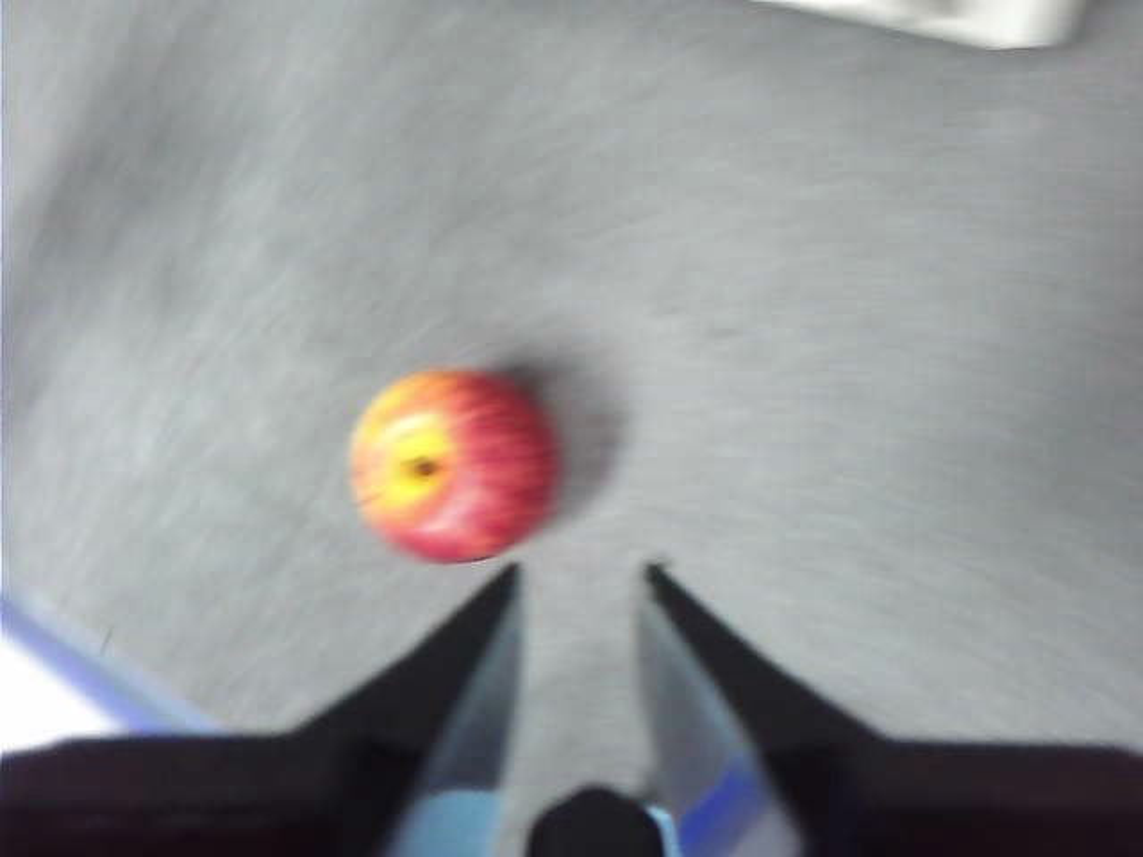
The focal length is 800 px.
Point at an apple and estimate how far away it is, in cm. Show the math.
Location: (450, 447)
Opposite edges: (453, 370), (453, 561)
Span in the image = 561 - 370 = 191 px
Physical span ~ 6.9 cm
Distance = focal length * physical span / span in the image = 800 * 6.9 / 191 = 28.9 cm
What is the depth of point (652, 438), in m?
0.322
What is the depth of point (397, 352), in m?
0.365
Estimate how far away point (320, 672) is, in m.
0.355
